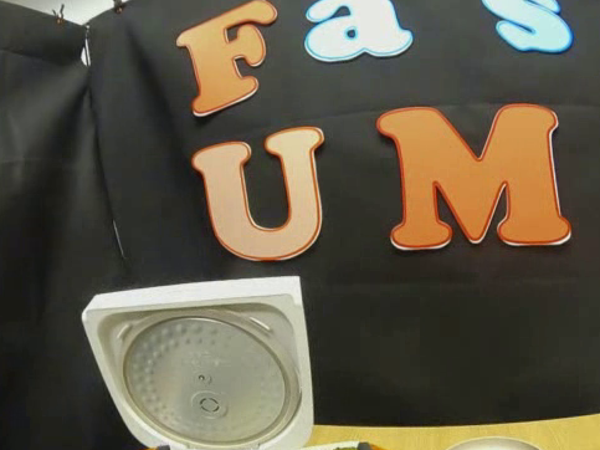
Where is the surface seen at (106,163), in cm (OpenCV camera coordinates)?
(-55.8, -22.5, 106.1)

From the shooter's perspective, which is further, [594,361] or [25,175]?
[25,175]

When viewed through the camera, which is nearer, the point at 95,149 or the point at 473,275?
the point at 473,275

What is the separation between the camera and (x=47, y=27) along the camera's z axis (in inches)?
35.23

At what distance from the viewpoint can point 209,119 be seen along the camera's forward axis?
0.93 metres

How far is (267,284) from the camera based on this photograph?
359 millimetres

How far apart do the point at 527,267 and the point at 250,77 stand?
2.459 ft

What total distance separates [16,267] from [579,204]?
1.14 m

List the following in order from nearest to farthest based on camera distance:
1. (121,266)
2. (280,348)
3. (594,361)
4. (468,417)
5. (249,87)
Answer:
(280,348)
(594,361)
(468,417)
(249,87)
(121,266)

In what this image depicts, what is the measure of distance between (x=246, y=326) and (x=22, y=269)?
651 mm

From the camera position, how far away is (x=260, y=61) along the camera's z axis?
86.9 cm

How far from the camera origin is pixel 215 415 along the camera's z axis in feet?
1.27

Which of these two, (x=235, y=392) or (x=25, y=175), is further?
(x=25, y=175)

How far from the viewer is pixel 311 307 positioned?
2.745ft

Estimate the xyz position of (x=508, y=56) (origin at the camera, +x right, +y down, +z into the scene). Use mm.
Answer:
(418, -399, 652)

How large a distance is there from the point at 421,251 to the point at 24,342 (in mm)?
849

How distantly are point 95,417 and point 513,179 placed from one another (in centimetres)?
109.9

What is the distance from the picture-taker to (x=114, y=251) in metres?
1.02

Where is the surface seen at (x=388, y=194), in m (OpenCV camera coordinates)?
(0.173, -0.071, 0.767)

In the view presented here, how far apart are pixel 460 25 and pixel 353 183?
464 millimetres

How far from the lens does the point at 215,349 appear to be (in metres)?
0.37

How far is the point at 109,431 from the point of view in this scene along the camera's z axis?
2.588 feet

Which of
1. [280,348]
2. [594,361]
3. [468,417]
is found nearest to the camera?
[280,348]
